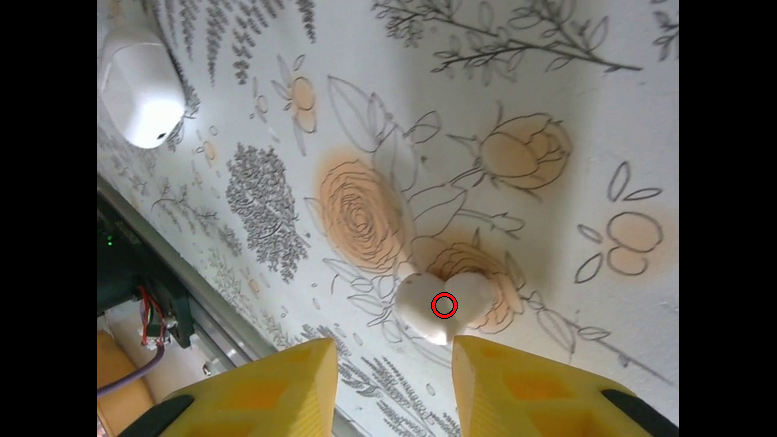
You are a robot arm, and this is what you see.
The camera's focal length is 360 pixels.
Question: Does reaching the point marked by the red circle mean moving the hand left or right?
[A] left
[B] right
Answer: [B] right

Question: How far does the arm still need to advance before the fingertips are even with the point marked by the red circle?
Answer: 0.6 cm

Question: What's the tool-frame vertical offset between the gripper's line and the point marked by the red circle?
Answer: up 1.1 cm

